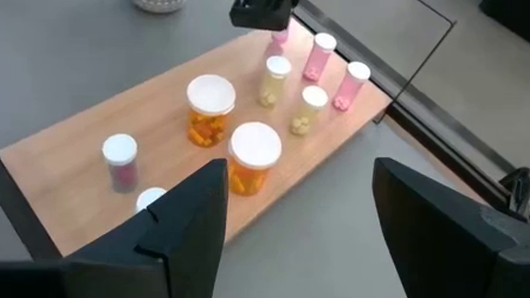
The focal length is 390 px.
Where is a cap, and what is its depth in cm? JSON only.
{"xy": [256, 141], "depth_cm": 33.5}
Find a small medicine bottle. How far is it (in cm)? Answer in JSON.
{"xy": [211, 94], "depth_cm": 35.4}
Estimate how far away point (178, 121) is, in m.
0.409
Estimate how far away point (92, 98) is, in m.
0.451
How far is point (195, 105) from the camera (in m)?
0.344
